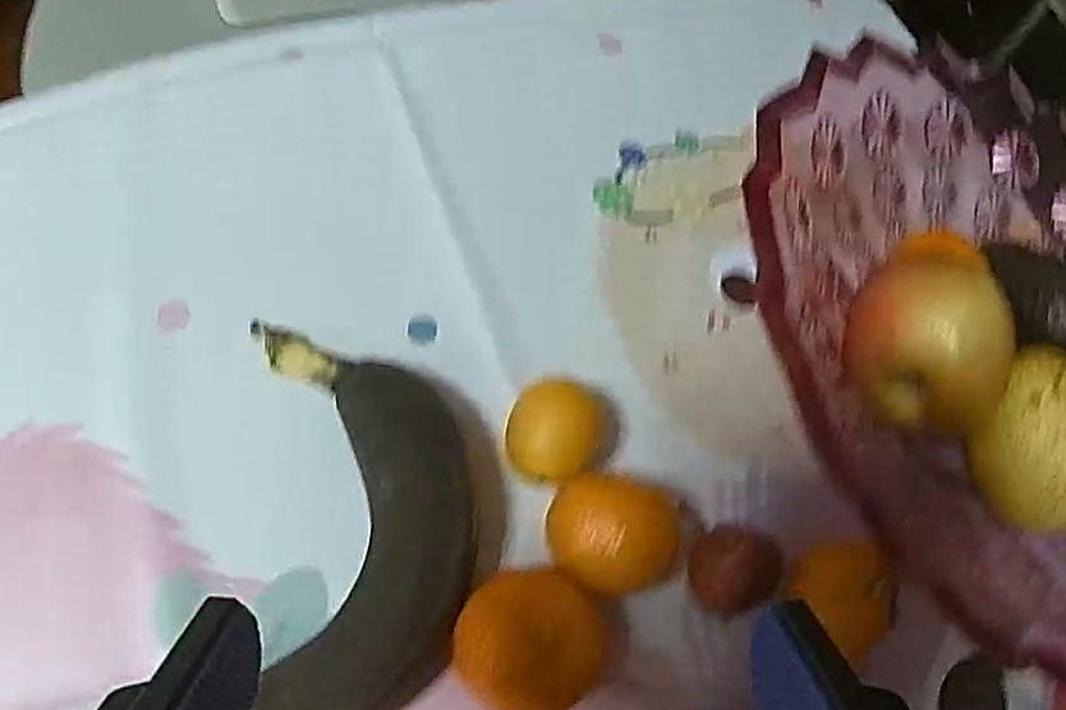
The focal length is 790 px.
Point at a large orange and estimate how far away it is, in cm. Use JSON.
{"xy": [532, 634], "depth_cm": 20.8}
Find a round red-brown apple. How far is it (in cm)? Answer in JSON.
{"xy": [929, 345], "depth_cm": 23.6}
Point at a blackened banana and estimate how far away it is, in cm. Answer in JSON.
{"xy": [382, 650], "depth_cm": 21.1}
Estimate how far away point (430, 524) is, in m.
0.225
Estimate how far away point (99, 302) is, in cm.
26.2
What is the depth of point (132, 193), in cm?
28.0
